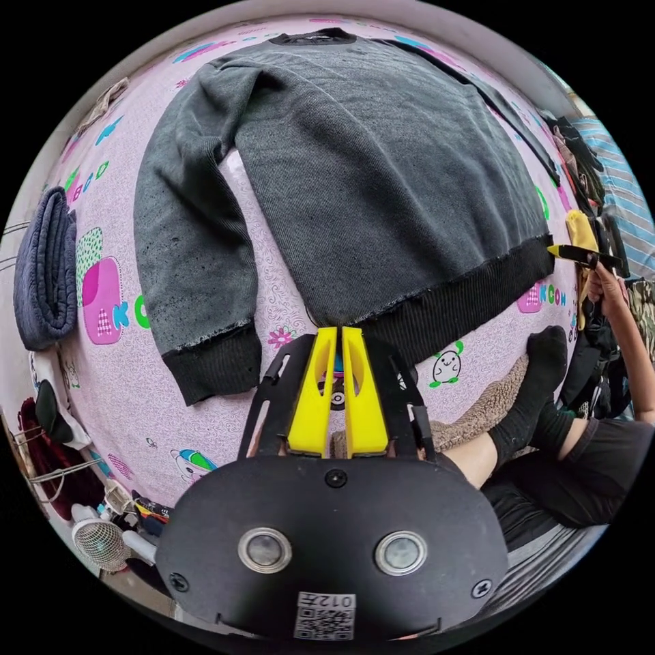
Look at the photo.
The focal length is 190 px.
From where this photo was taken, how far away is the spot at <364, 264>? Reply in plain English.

Roughly 20.9 centimeters from the viewpoint.

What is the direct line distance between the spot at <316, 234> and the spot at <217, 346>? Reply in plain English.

It comes to 17.4 centimeters.

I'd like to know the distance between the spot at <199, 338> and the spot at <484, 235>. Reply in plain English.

Somewhere around 42.5 centimeters.

